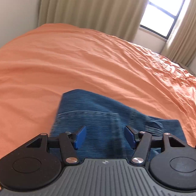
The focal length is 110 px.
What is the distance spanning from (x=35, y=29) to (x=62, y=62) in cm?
48.4

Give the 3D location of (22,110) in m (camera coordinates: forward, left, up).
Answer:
(0.213, 0.171, -0.026)

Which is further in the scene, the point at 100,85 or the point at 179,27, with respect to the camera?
the point at 179,27

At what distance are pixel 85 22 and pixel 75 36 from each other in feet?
2.52

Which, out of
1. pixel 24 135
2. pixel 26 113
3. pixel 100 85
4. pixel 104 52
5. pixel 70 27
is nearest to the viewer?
pixel 24 135

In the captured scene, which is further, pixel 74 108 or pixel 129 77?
pixel 129 77

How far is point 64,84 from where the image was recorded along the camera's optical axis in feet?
1.01

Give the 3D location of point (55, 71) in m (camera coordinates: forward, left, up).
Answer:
(0.329, 0.133, 0.083)

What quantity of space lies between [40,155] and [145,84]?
456mm

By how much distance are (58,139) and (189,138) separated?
18.13 inches

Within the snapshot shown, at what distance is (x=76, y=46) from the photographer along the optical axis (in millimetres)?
508

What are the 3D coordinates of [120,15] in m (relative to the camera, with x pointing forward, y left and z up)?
(1.094, -0.253, 1.011)

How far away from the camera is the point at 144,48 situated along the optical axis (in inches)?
33.93

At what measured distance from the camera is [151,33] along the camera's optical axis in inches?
51.79

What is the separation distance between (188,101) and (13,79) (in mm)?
769

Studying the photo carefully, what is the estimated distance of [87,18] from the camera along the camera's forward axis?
3.674 feet

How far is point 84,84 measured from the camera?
331mm

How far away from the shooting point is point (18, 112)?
0.21 meters

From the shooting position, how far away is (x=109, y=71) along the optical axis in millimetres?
427

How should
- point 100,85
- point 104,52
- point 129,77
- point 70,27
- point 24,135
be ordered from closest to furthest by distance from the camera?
point 24,135
point 100,85
point 129,77
point 104,52
point 70,27

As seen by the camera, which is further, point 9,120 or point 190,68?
point 190,68

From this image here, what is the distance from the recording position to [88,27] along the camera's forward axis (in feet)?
3.94

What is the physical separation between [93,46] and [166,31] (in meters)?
1.56
